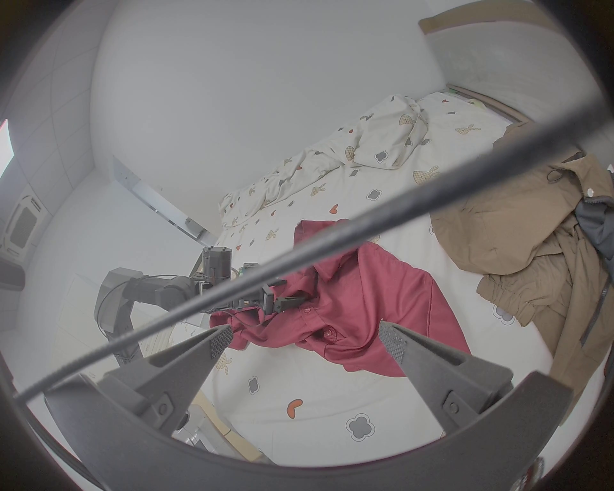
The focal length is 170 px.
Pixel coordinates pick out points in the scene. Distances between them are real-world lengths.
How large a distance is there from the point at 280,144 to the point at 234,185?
25.73 inches

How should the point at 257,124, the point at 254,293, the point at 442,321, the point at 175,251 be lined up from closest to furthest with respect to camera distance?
the point at 442,321
the point at 254,293
the point at 257,124
the point at 175,251

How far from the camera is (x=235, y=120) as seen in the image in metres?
0.951

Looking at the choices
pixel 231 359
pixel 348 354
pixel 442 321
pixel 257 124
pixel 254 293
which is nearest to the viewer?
pixel 442 321

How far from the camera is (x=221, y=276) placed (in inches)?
11.01

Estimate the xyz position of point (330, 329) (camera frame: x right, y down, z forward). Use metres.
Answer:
(0.044, 0.151, 0.280)

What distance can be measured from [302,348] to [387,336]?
0.301 metres

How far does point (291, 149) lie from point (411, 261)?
3.598 ft

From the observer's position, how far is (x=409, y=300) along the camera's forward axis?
0.230m

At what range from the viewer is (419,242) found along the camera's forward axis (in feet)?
0.962

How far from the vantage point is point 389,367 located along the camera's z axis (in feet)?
0.635

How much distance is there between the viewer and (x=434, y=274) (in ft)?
0.793

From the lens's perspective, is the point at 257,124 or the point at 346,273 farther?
the point at 257,124

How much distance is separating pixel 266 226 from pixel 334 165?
1.455 ft

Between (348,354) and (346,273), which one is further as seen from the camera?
(346,273)

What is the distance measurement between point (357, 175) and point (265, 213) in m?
0.582

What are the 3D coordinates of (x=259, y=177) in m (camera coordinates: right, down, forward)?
(-0.402, -0.586, 1.328)

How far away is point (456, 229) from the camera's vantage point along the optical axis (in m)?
0.224

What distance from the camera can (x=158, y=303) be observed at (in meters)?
0.239

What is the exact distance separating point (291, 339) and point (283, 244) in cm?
37.7

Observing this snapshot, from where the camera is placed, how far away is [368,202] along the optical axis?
454 mm

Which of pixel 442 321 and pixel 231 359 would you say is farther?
pixel 231 359

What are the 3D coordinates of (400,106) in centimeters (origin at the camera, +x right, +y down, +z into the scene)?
(35.8, -52.8, 45.8)
